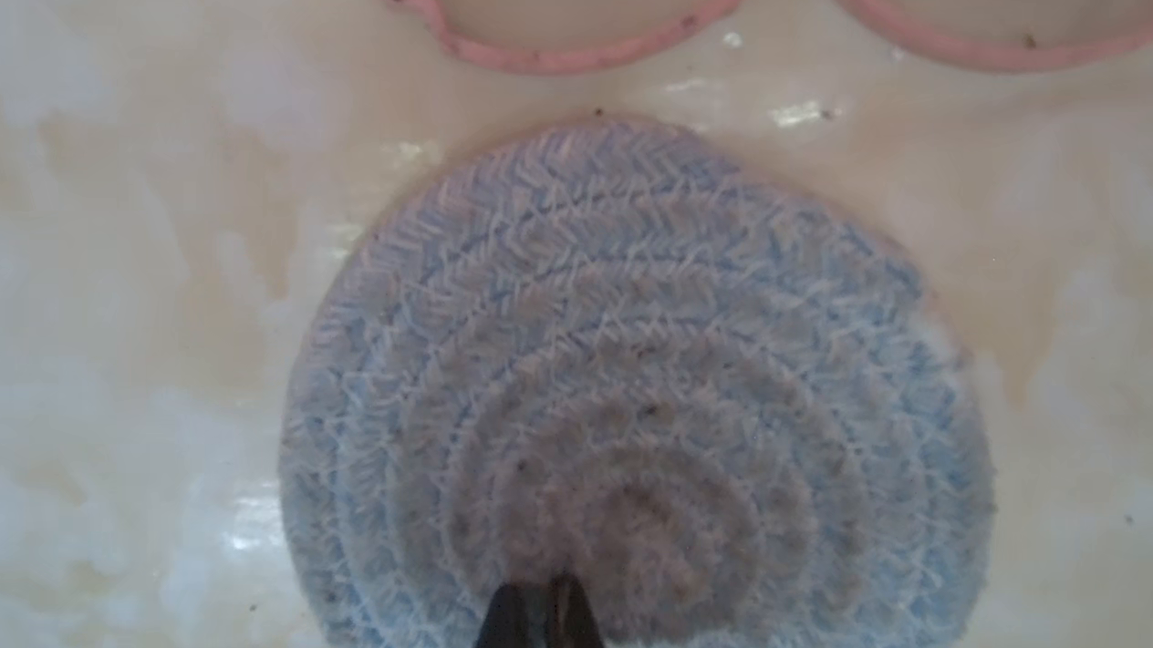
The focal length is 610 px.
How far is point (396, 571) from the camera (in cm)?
9.8
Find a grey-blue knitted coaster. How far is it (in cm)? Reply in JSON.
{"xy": [631, 375], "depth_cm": 8.6}
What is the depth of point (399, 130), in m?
0.084
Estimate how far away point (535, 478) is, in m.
0.091
